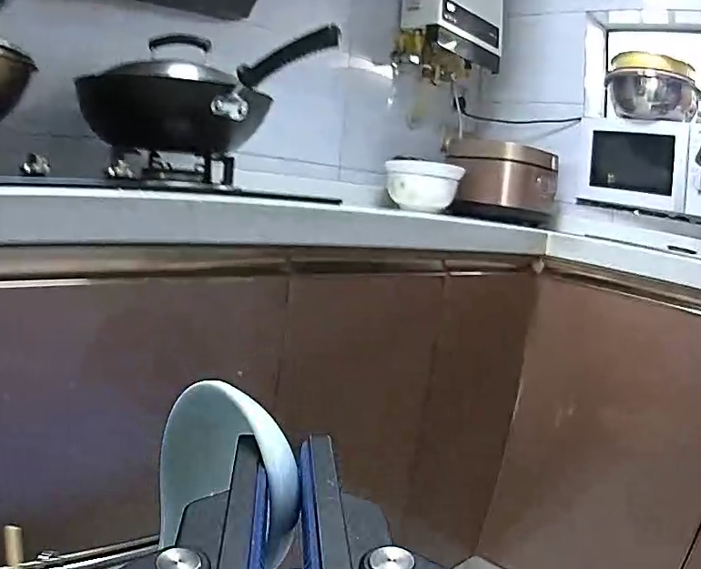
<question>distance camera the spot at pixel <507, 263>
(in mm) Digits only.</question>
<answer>949</answer>
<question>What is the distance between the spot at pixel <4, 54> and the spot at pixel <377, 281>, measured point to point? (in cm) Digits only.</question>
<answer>54</answer>
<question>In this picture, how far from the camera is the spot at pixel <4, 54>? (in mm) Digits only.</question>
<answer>518</answer>
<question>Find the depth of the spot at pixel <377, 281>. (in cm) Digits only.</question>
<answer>72</answer>
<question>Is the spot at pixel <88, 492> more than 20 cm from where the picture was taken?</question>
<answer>Yes.</answer>
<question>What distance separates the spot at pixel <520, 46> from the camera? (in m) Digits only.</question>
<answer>1.60</answer>
